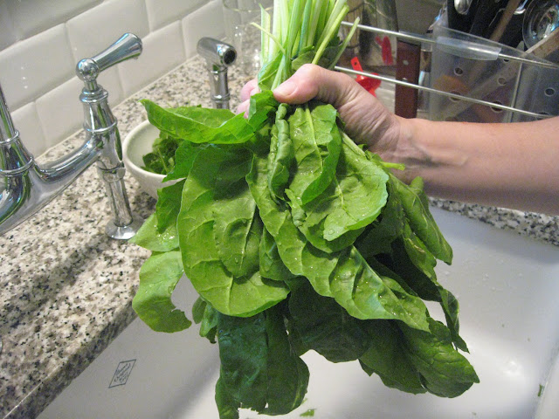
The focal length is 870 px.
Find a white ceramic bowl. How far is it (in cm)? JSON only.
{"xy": [135, 154], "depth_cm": 96.3}
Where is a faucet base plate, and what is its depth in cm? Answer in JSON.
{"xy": [125, 229], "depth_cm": 91.5}
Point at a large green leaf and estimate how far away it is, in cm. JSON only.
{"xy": [333, 266], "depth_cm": 65.4}
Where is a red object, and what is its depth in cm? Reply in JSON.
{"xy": [364, 79], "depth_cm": 108.7}
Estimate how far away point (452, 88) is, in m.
1.022
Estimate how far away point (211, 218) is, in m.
0.683
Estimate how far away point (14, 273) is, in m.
0.860
